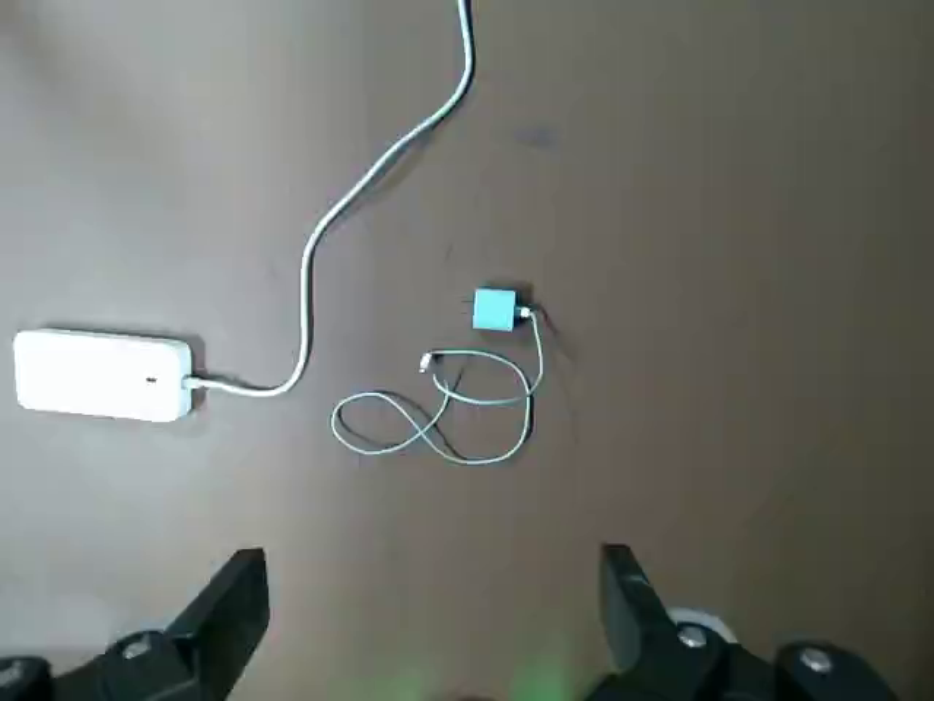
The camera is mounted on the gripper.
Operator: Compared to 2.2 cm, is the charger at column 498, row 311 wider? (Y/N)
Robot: Y
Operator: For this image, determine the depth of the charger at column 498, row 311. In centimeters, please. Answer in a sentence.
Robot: The charger at column 498, row 311 sits 59.1 cm from the camera.
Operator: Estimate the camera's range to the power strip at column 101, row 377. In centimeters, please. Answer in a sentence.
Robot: In this image, the depth of the power strip at column 101, row 377 is roughly 61.2 cm.
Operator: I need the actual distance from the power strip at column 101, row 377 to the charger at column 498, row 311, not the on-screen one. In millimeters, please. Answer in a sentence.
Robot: As the crow flies, the power strip at column 101, row 377 to the charger at column 498, row 311 is 438 mm.
